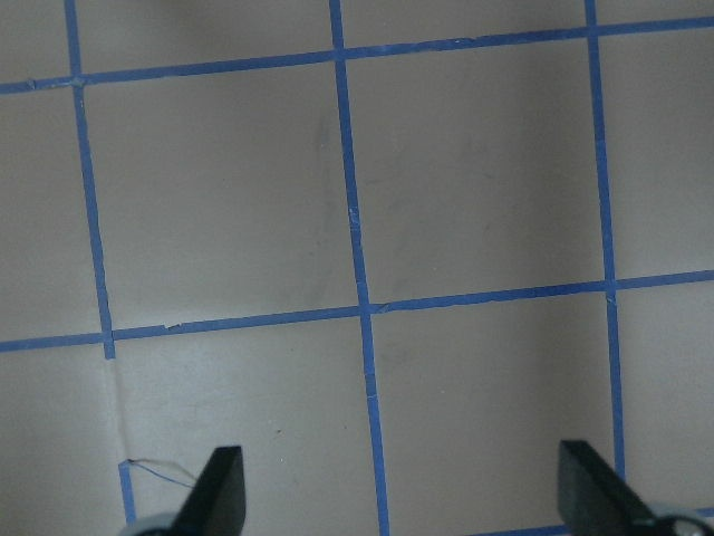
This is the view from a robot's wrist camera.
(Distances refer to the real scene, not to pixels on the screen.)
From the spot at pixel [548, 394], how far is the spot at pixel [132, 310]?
about 40.9 cm
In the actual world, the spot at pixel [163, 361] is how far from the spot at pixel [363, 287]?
about 20.4 cm
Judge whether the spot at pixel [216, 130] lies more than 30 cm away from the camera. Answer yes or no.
yes
